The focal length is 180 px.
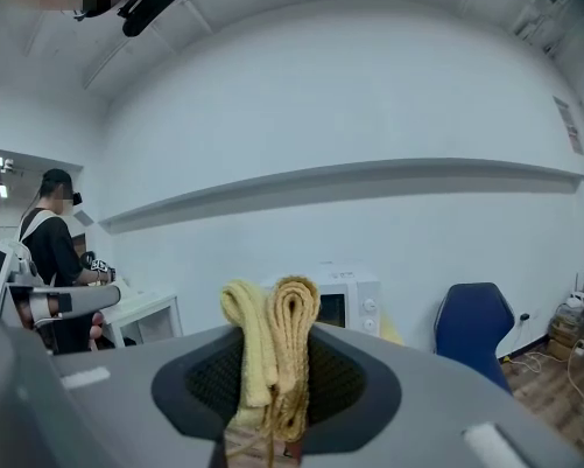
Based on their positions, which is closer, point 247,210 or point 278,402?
point 278,402

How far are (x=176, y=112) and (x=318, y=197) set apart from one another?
1.290m

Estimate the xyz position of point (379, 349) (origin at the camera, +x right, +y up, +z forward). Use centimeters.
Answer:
(4.1, -5.2, 6.7)

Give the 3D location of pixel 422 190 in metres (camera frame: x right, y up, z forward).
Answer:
(0.775, 0.258, 0.914)

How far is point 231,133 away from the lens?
96.0cm

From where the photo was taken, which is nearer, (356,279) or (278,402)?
(278,402)

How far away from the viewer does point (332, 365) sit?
70 millimetres

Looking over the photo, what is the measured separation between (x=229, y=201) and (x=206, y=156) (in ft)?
1.074

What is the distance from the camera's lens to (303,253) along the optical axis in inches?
41.09

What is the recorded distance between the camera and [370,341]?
7.6 cm

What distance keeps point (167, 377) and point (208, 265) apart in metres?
1.285

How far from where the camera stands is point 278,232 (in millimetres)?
1080

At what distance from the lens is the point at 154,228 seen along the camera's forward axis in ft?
4.306

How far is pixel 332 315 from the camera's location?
55.6cm

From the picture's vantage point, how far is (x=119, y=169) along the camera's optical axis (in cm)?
122.6

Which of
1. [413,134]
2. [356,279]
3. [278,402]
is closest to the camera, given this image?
[278,402]

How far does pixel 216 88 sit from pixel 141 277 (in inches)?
70.15

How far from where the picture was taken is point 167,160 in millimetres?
1073

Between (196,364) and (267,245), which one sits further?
(267,245)

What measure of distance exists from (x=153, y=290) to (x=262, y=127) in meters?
1.631

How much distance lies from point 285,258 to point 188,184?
31.34 inches

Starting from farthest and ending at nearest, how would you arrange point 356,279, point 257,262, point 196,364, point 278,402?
point 257,262
point 356,279
point 278,402
point 196,364

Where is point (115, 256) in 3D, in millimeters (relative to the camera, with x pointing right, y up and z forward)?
(-2015, -242, 1463)
